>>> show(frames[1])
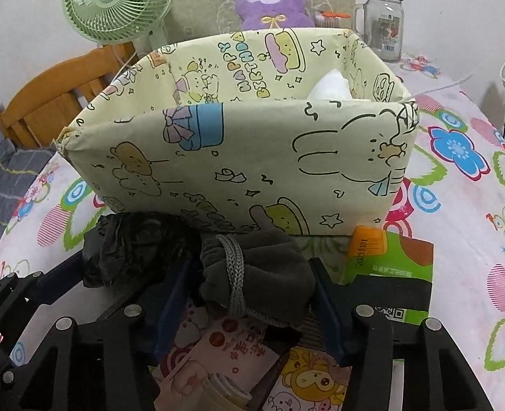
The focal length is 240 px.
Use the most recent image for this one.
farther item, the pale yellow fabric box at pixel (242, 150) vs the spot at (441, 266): the spot at (441, 266)
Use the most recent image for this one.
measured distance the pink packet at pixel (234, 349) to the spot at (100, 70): 0.737 meters
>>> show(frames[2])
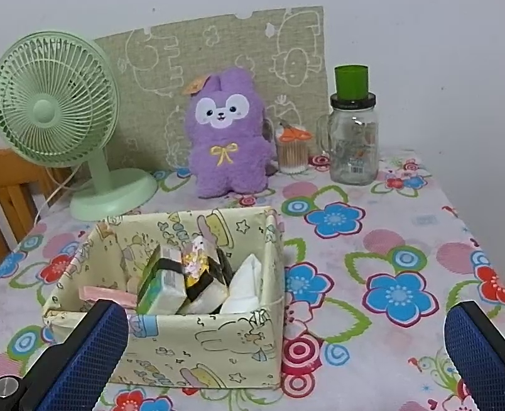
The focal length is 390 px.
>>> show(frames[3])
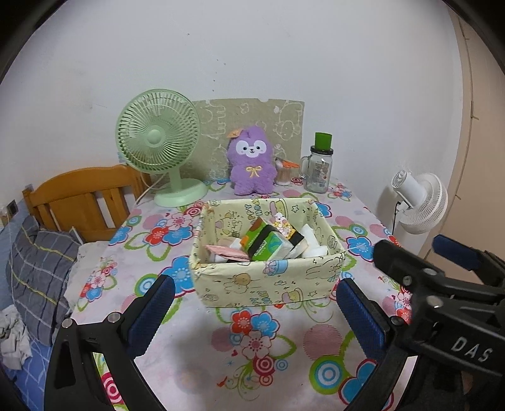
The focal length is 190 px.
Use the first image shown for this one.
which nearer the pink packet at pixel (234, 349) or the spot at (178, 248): the pink packet at pixel (234, 349)
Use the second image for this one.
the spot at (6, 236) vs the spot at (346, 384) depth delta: 0.591 meters
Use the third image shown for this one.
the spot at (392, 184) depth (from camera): 0.655 meters
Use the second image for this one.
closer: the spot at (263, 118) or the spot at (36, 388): the spot at (36, 388)
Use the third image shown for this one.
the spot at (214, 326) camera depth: 0.241 meters
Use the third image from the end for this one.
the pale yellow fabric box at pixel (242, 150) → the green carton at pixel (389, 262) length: 0.094 meters
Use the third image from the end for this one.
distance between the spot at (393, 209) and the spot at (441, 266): 0.057 meters
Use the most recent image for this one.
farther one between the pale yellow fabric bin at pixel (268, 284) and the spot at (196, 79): the spot at (196, 79)
